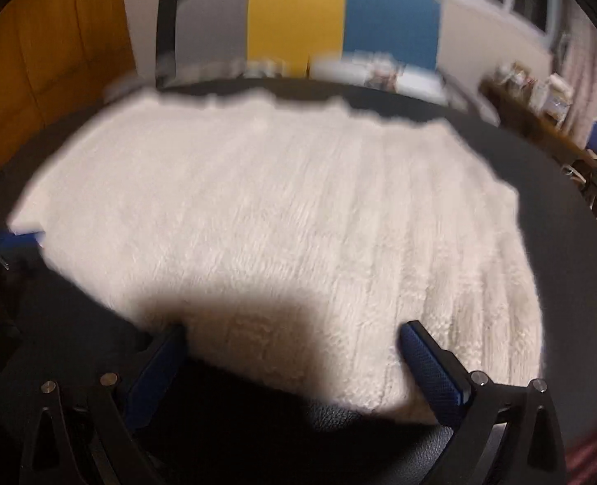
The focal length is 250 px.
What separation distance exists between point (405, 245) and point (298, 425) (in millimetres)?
108

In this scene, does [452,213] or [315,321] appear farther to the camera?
[452,213]

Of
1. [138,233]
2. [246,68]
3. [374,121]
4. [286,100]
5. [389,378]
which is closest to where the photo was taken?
[389,378]

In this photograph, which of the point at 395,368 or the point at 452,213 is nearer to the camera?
the point at 395,368

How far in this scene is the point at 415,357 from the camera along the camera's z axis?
90 millimetres

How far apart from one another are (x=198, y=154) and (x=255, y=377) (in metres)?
0.155

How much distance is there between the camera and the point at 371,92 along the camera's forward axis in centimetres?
33.7

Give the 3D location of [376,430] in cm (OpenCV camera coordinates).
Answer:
(3.5, 8.1, 8.4)

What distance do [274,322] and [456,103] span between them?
87.2cm

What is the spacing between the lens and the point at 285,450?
7.9 cm

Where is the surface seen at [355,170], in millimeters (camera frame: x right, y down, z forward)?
(38, -49, 165)

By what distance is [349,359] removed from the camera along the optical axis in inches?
3.98

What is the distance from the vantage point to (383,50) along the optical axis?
0.712 metres

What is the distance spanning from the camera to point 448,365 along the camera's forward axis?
71 millimetres

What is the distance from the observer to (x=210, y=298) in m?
0.113

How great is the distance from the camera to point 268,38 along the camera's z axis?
75.7cm

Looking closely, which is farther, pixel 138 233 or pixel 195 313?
pixel 138 233

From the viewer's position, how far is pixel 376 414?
88 millimetres

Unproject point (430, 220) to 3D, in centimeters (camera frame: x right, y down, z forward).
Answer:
(8.4, -1.5, 14.6)

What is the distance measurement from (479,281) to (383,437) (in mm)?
101

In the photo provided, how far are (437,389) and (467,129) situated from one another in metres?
0.375

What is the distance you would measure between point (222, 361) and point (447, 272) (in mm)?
126

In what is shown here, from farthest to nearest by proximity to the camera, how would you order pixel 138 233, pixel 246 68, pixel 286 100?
pixel 246 68 → pixel 286 100 → pixel 138 233
